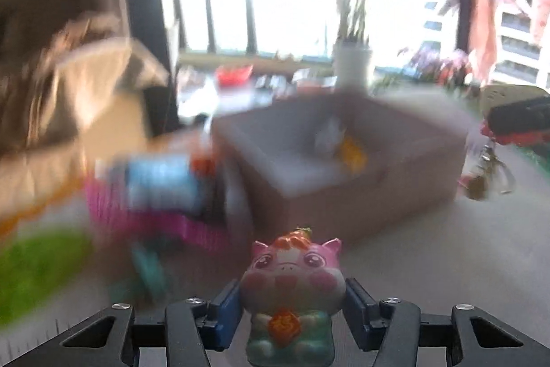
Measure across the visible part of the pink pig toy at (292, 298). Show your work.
Actual size ≈ 3.8 cm
Endpoints: (241, 298), (343, 298)
Apparent size = 343 - 241 = 102 px
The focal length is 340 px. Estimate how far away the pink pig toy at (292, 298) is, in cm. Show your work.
Distance from the camera = focal length × actual size / apparent size = 340 × 3.8 / 102 = 12.7 cm
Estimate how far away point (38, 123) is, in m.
0.66
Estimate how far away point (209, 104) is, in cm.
233.1
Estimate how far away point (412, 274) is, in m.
0.23
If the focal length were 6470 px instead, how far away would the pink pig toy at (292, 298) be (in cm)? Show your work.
Distance from the camera = focal length × actual size / apparent size = 6470 × 3.8 / 102 = 241.0 cm
